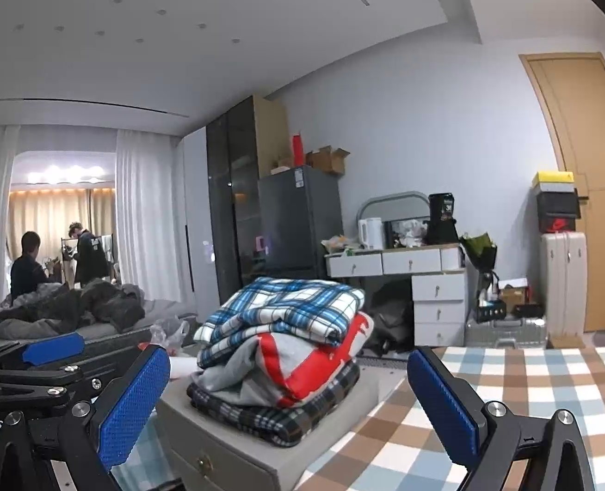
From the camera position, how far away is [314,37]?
187.2 centimetres

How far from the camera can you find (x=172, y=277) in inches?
111.96

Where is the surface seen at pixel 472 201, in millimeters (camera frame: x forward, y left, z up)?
(1760, -1203, 328)

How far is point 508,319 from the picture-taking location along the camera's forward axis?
1.084m

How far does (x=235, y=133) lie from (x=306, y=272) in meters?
1.449

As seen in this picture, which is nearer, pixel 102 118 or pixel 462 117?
pixel 462 117

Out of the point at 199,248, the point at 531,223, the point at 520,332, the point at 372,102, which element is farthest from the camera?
the point at 199,248

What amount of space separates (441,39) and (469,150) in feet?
3.390

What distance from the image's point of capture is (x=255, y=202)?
2326 millimetres

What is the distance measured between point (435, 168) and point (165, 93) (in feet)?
8.119

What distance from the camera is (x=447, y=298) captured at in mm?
1484

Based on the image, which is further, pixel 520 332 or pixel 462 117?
pixel 462 117

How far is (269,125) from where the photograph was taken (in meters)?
2.431

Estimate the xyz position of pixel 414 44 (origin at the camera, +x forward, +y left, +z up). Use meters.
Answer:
(1.863, -0.979, 1.736)

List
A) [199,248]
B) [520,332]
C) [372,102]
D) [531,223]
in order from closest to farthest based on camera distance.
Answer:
[520,332] → [531,223] → [372,102] → [199,248]

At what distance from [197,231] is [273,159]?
3.509 ft

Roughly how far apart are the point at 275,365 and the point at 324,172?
6.773ft

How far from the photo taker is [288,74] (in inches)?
92.78

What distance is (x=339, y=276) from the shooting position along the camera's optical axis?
1.886 meters

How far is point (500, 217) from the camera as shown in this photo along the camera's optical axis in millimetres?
1639

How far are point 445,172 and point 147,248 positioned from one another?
2825 mm

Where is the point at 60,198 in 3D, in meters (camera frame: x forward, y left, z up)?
(2.706, 3.139, 0.673)

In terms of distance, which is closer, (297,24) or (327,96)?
(297,24)
